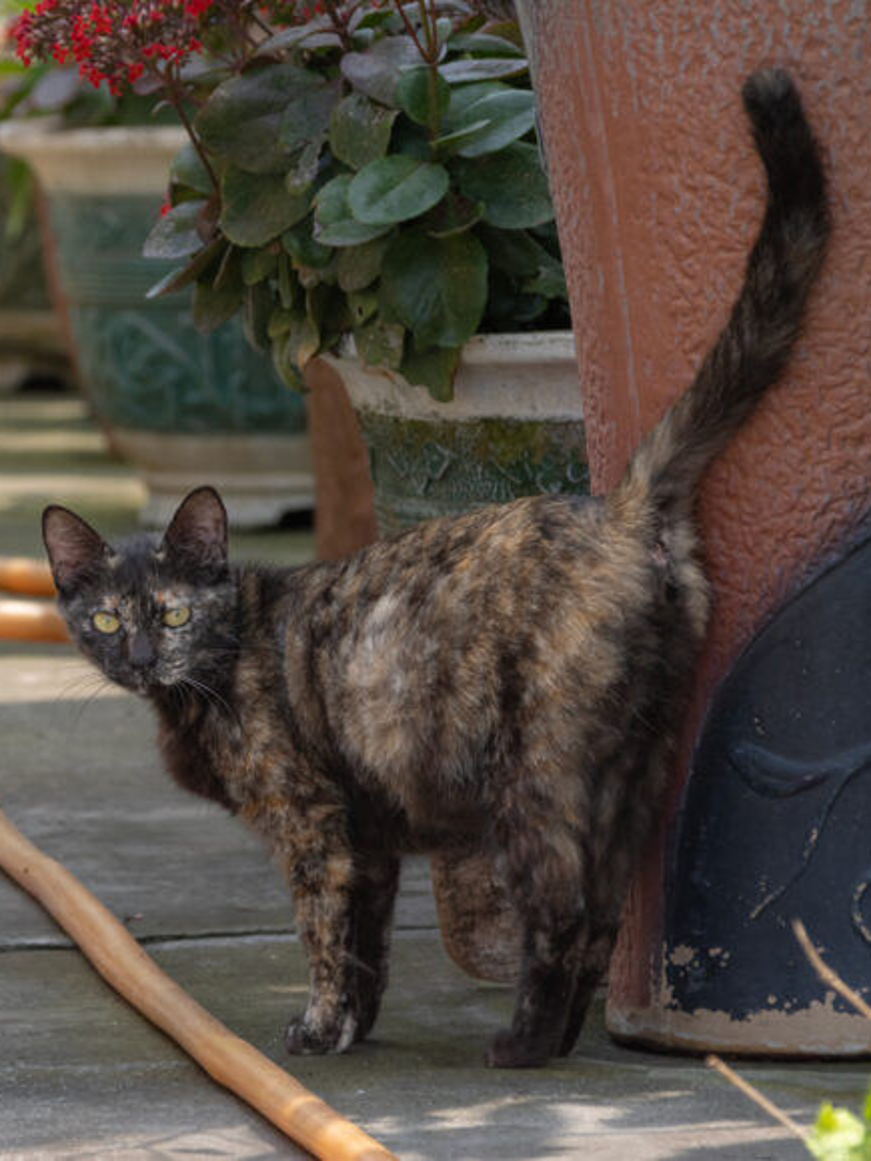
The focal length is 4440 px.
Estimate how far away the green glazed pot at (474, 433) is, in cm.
577.8
